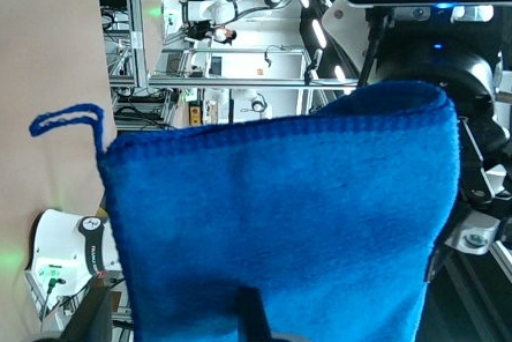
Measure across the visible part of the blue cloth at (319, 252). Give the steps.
Actual span ≈ 11.2 cm
Endpoints: (128, 291), (441, 228)
Span in the image = √((441 - 128)² + (291 - 228)²) = 319 px
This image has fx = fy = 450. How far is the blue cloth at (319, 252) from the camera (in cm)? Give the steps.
Depth = focal length × actual span / span in the image = 450 × 11.2 / 319 = 15.8 cm
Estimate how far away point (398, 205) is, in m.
0.155
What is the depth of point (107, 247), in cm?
95.5
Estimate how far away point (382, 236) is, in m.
0.157
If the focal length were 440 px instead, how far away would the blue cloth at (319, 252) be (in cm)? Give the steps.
Depth = focal length × actual span / span in the image = 440 × 11.2 / 319 = 15.4 cm
